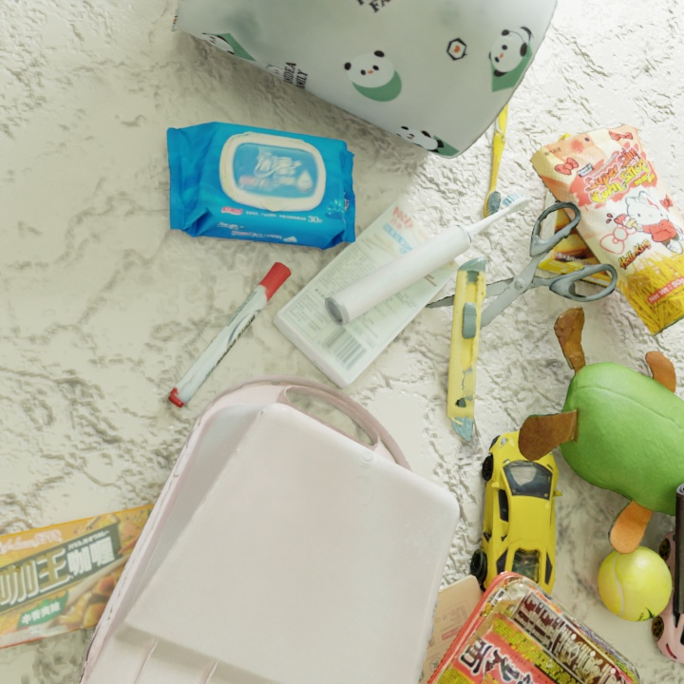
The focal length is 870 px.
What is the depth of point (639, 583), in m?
0.741
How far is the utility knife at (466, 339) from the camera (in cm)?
77.8
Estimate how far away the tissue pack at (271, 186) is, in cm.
72.4
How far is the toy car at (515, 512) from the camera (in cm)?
75.7
